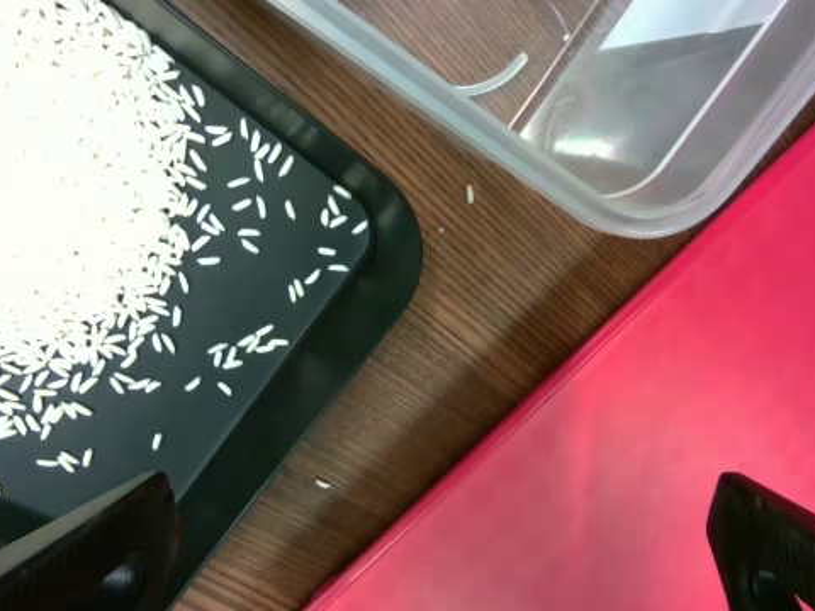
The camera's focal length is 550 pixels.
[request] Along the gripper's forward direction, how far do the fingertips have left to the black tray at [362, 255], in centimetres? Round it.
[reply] 10 cm forward.
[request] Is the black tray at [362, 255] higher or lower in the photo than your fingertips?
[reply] Higher.
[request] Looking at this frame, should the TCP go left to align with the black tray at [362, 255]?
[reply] yes
